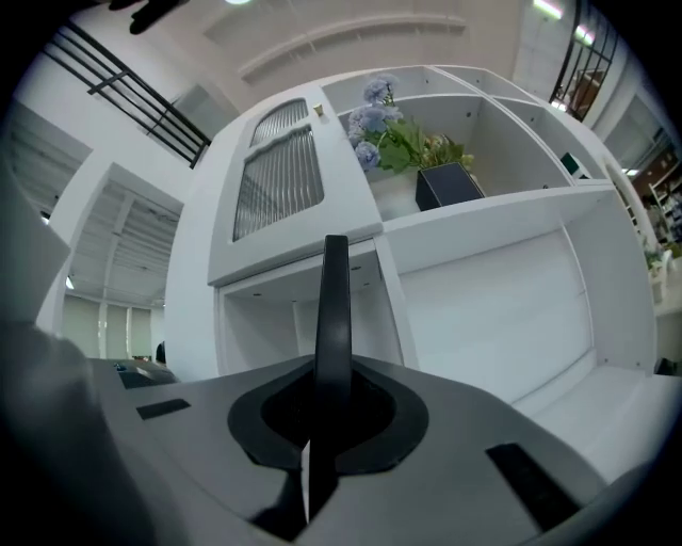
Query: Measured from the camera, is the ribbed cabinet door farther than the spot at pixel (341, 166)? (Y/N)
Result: Y
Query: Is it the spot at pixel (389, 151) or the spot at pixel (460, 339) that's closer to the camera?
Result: the spot at pixel (389, 151)
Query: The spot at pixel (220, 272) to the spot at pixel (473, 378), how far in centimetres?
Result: ~59.5 centimeters
